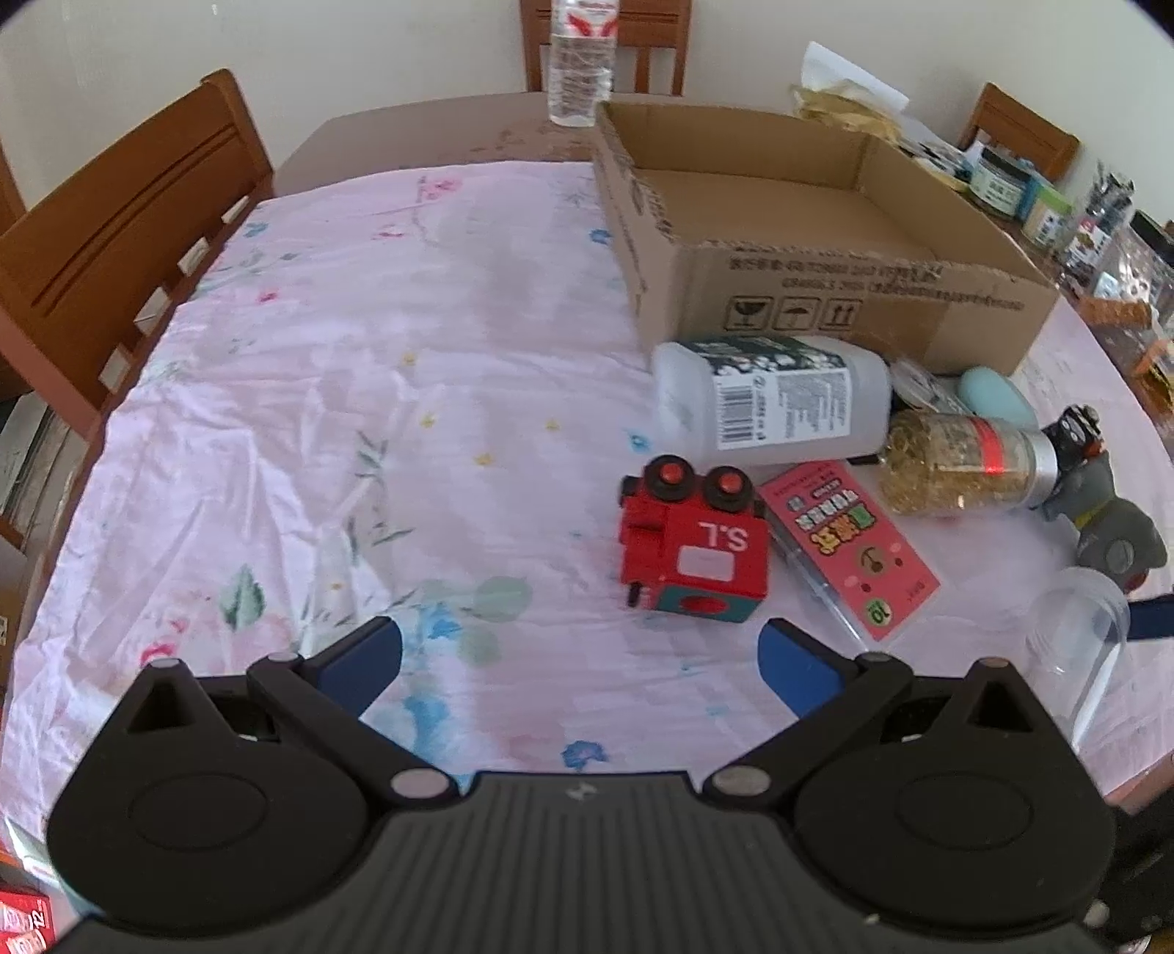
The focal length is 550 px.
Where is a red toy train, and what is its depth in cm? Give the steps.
Location: (694, 552)
Opposite edges: (619, 535), (768, 540)
Apparent size = sqrt((768 - 619)^2 + (540 - 535)^2) = 149 px
True size: about 5.0 cm
Depth = focal length * true size / apparent size = 550 * 5.0 / 149 = 18.5 cm
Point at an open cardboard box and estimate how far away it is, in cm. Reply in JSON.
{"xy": [844, 294], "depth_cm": 21.0}
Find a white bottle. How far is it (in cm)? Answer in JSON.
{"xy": [771, 401], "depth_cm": 17.8}
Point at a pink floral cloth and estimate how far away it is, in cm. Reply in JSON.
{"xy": [367, 440], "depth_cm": 22.2}
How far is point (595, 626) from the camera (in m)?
0.183
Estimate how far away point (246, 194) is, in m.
0.437
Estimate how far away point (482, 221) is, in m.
0.332
